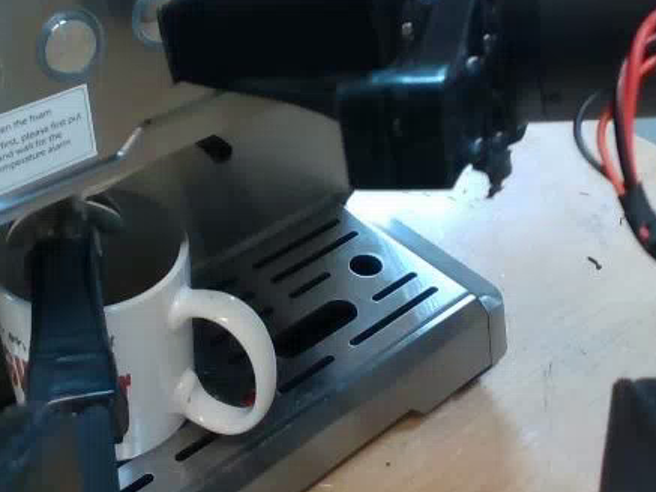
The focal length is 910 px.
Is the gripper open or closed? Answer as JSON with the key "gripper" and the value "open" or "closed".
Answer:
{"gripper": "open"}
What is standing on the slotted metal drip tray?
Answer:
A white mug is standing on the drip tray.
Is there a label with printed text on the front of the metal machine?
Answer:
Yes, a white label with printed text is stuck on the machine.
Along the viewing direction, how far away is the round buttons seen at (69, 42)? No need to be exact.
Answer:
The photo places the round buttons seen at (69, 42) at a depth of 243 millimeters.
